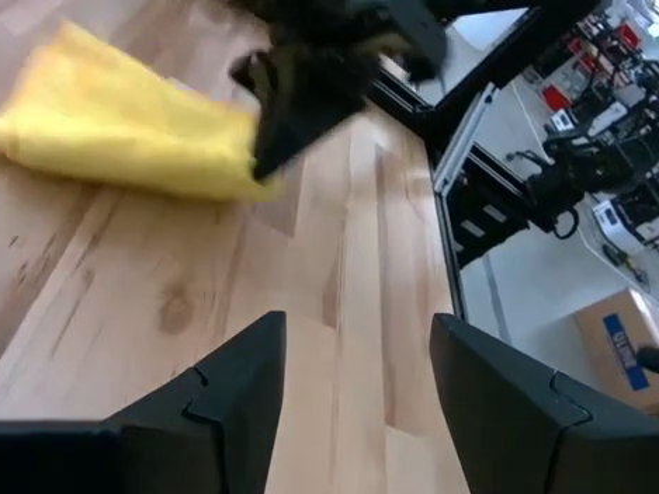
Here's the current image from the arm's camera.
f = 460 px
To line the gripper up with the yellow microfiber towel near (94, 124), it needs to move 5.6 inches to the left.
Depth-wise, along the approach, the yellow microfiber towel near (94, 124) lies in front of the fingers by 6.7 inches.
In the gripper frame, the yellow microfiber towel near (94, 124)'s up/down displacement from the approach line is 1.5 inches up.
